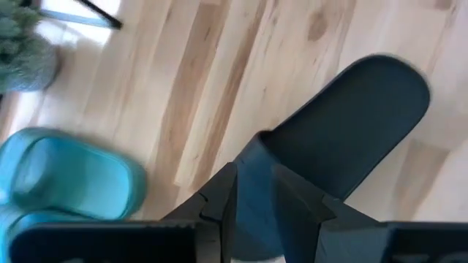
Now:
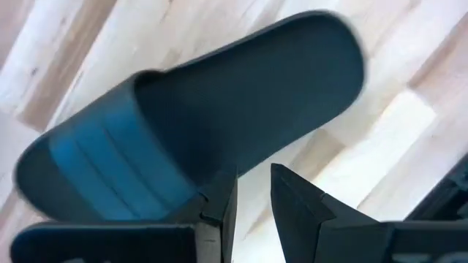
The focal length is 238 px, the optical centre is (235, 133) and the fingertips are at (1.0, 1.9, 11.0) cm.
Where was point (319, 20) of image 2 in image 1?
[371, 62]
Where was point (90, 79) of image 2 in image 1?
[227, 150]
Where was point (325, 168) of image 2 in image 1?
[437, 176]
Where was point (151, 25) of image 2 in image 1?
[257, 105]
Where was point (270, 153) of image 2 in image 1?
[369, 169]
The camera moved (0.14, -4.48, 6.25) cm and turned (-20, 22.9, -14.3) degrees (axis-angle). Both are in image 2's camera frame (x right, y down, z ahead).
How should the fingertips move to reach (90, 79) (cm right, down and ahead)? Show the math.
Same point in image 1: (227, 150)
Lens distortion: small
Without the rotation = (227, 150) rotated by (20, -22.9, 14.3) degrees = (129, 46)
Parallax in x = 129 - 90 = 39 px
Pixels from centre = 129 - 235 = -106 px
Depth = (focal length × move right - pixels from centre × move ahead) / parallax = (238 × 0.14 - (-106) × 6.25) / 39 = (33.32 - (-662.5)) / 39 = 695.82 / 39 = 17.8 cm
Right of the camera ≈ -11.0 cm
Down from the camera ≈ -4.1 cm
From the fingertips = (right, down, depth) - fingertips = (-11.0, -4.1, 17.8) - (1.0, 1.9, 11.0) = (-12.0, -6.0, 6.8) cm
Would closing now pinch that exact spot? no
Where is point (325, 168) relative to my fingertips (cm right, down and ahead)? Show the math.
Same point in image 1: (437, 176)
Lens distortion: small
Without the rotation = (437, 176) rotated by (20, -22.9, 14.3) degrees = (304, 120)
Parallax in y = 120 - 168 = -48 px
Pixels from centre = 120 - 133 = -13 px
Depth = (focal length × move down - pixels from centre × move ahead) / parallax = (238 × (-4.48) - (-13) × 6.25) / (-48) = (-1066.24 - (-81.25)) / (-48) = -984.99 / (-48) = 20.5 cm
Right of the camera = (x - centre x) × depth / focal length = (325 - 235) × 20.5 / 238 = 7.8 cm
Down from the camera = (y - centre y) × depth / focal length = (168 - 133) × 20.5 / 238 = 3.0 cm
From the fingertips = (right, down, depth) - fingertips = (7.8, 3.0, 20.5) - (1.0, 1.9, 11.0) = (6.8, 1.1, 9.5) cm
Would closing now pinch that exact spot? no
